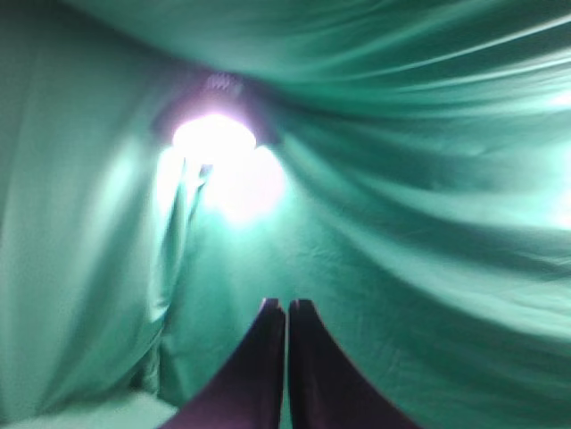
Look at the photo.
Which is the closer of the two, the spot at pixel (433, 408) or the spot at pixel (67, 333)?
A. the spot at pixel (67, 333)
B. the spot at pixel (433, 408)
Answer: B. the spot at pixel (433, 408)
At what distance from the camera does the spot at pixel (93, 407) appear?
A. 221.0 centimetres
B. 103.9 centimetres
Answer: B. 103.9 centimetres
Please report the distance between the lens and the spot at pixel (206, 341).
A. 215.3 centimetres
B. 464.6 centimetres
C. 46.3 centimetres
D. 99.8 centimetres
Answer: D. 99.8 centimetres
